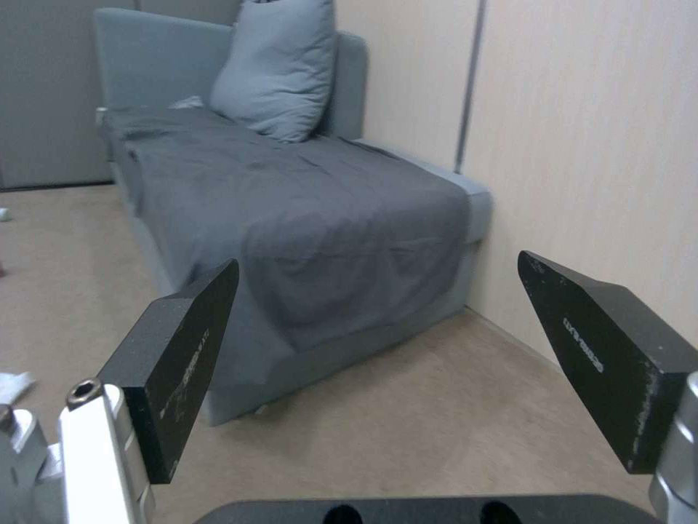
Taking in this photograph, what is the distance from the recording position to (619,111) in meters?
0.644

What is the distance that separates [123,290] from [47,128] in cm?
88.1

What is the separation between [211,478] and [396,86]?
3.062ft

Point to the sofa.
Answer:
[305, 219]

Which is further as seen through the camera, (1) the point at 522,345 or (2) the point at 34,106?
(2) the point at 34,106

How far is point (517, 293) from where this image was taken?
94.6 cm

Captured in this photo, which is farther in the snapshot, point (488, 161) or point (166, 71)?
point (166, 71)

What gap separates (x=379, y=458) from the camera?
2.077 ft

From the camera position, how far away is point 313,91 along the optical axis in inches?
47.72

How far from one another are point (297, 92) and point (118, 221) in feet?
2.447

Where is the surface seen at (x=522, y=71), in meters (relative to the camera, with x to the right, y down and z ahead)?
(0.373, -0.315, 0.769)

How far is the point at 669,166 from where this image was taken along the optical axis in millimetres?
611

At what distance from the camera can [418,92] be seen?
1.031m

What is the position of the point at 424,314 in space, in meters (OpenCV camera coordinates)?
(0.194, 0.099, 0.939)

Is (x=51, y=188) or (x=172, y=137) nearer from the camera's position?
(x=172, y=137)

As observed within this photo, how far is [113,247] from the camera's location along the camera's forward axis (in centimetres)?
114.1

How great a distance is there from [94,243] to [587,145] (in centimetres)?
139.6

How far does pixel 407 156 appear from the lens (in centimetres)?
110.4
